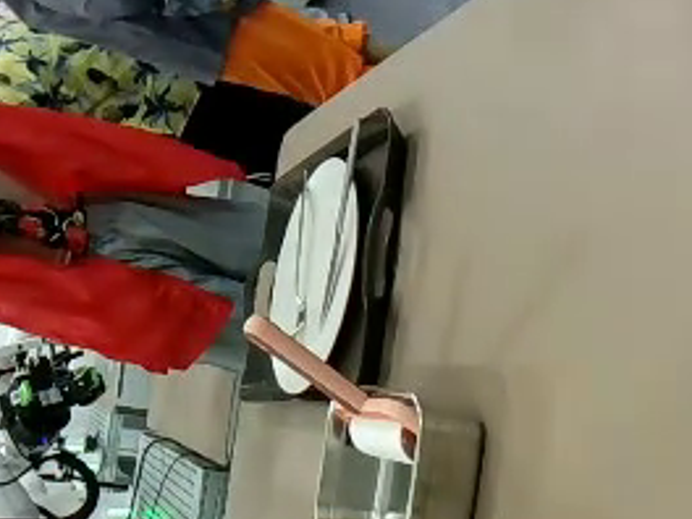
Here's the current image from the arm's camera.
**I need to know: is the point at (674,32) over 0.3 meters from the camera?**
Yes

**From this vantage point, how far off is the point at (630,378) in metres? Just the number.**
0.527

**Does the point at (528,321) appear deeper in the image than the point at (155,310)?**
No

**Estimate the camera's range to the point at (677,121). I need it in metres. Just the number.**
0.529

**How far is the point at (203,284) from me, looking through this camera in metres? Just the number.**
1.835

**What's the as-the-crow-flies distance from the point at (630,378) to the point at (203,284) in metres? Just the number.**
1.381

